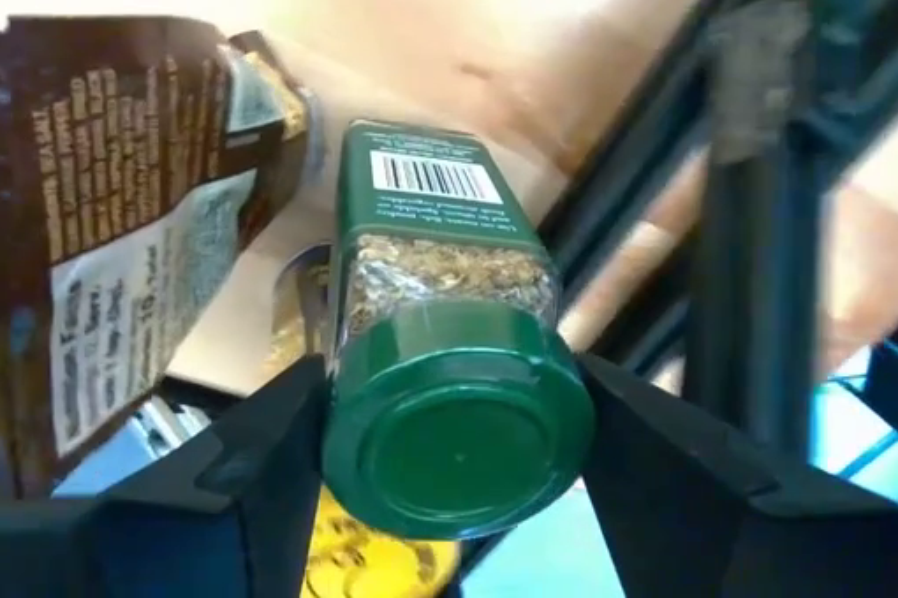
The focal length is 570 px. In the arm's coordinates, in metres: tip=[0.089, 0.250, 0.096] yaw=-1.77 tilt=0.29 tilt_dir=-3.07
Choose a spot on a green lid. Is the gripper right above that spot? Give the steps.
Green lid: at (448, 317)
Where the gripper would land: (456, 374)
Gap right in the image ≈ -0.003 m
Gap up in the image ≈ 0.021 m
Image right, in the arm's axes = (cos(yaw), sin(yaw)) = (cos(-1.77), sin(-1.77)) = (-0.198, -0.980)
Image up, in the arm's axes = (-sin(yaw), cos(yaw)) = (0.980, -0.198)
Move = gap right × image right + gap up × image up = -0.003 × (-0.198, -0.980) + 0.021 × (0.980, -0.198) = (0.021, -0.001) m
New position = tip + move = (0.089, 0.250) + (0.021, -0.001) = (0.110, 0.249) m
Distance to move = √(0.021² + (-0.001)²) = 0.021 m
Lined up (within 0.02 m)? 0.021 ≥ 0.02, so no
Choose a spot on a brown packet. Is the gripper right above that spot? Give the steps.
Brown packet: at (106, 229)
Where the gripper would land: (456, 374)
Gap right in the image ≈ -0.057 m
Gap up in the image ≈ 0.033 m
Image right, in the arm's axes = (cos(yaw), sin(yaw)) = (cos(-1.77), sin(-1.77)) = (-0.198, -0.980)
Image up, in the arm's axes = (-sin(yaw), cos(yaw)) = (0.980, -0.198)
Move = gap right × image right + gap up × image up = -0.057 × (-0.198, -0.980) + 0.033 × (0.980, -0.198) = (0.044, 0.049) m
New position = tip + move = (0.089, 0.250) + (0.044, 0.049) = (0.133, 0.299) m
Distance to move = √(0.044² + 0.049²) = 0.066 m
Lined up (within 0.02 m)? 0.066 ≥ 0.02, so no
